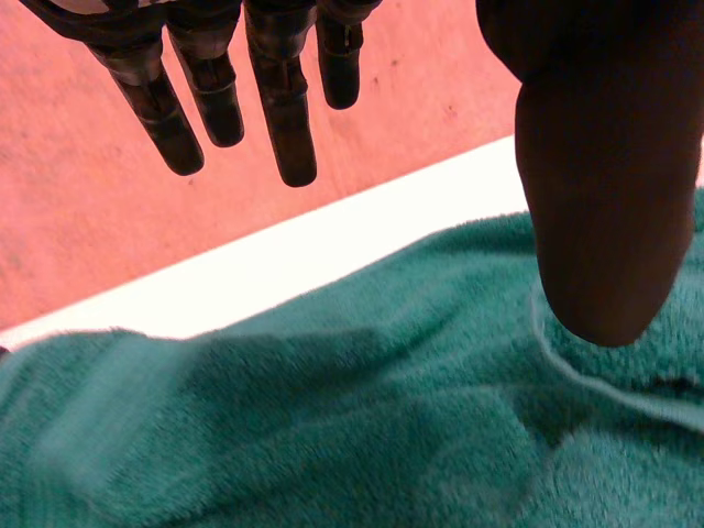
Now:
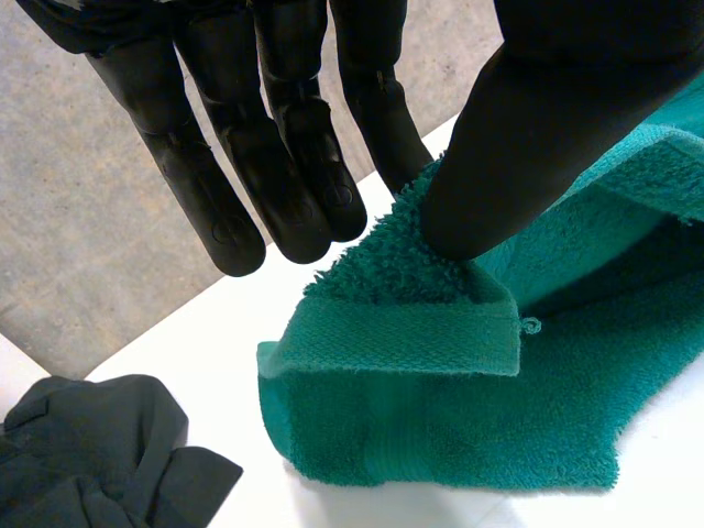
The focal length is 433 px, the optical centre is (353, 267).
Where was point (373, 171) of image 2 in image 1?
[349, 195]
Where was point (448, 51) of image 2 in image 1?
[453, 91]
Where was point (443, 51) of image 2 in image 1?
[448, 91]
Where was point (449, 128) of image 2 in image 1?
[438, 169]
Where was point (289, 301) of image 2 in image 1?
[200, 306]
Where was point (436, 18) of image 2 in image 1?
[446, 56]
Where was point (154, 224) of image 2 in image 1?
[98, 197]
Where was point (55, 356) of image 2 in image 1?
out of view
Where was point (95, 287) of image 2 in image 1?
[17, 247]
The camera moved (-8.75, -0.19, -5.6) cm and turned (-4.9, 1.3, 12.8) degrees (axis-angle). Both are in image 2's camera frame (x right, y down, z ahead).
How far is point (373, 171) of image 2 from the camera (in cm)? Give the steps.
Match in image 1: (349, 195)
Lens distortion: small
With the camera's turn undone = (349, 195) rotated by (4.9, -1.3, -12.8) degrees = (319, 160)
Shift in x = 319 - 373 = -54 px
Pixels from centre = 319 - 353 = -34 px
Depth = (focal length * move right - pixels from centre * move ahead) / shift = (433 * (-8.75) - (-34) * (-5.6)) / (-54) = (-3788.75 - 190.4) / (-54) = -3979.15 / (-54) = 73.7 cm
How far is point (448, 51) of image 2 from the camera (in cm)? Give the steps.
Match in image 1: (453, 91)
Lens distortion: small
With the camera's turn undone = (453, 91) rotated by (4.9, -1.3, -12.8) degrees = (400, 30)
Shift in x = 400 - 448 = -48 px
Pixels from centre = 400 - 353 = 47 px
Depth = (focal length * move right - pixels from centre * move ahead) / shift = (433 * (-8.75) - 47 * (-5.6)) / (-48) = (-3788.75 - (-263.2)) / (-48) = -3525.55 / (-48) = 73.4 cm
